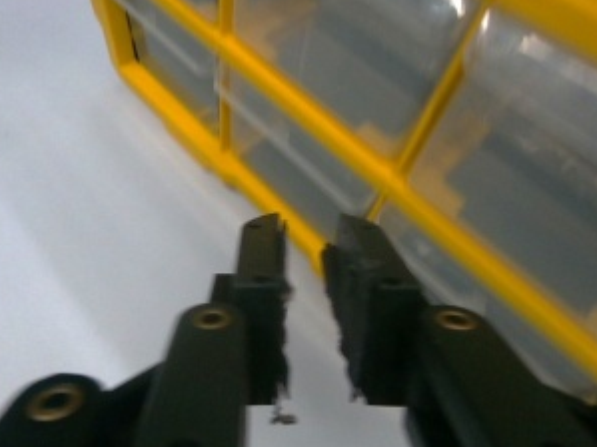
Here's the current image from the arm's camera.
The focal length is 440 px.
> Less than 700 millimetres between the lens and the spot at (40,152)? Answer yes or no.
yes
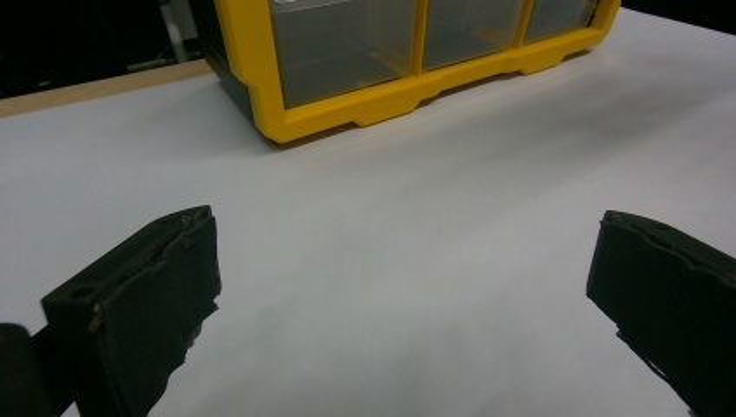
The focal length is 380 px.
> Less than 80 millimetres between the lens and the spot at (608,388)? Answer yes or no.
no
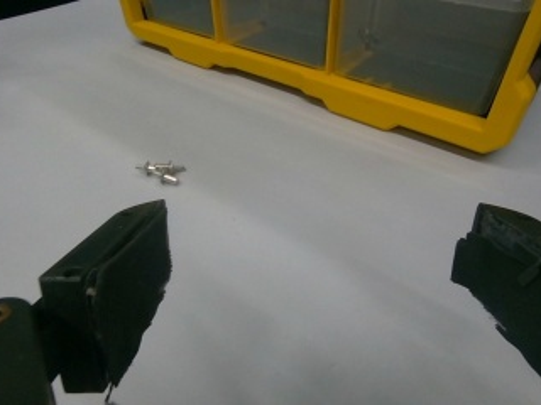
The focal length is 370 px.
> Less than 300 millimetres between the lens and the spot at (482,380)? Answer yes or no.
yes
